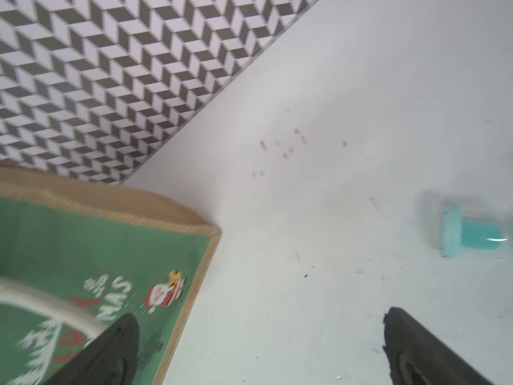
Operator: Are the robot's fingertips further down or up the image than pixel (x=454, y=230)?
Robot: down
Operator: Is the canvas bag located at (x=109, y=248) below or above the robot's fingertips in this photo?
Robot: above
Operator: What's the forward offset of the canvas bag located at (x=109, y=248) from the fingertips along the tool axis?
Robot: approximately 12.9 centimetres
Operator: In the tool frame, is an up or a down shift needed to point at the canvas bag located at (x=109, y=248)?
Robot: down
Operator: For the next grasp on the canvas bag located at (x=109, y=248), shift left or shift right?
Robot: left
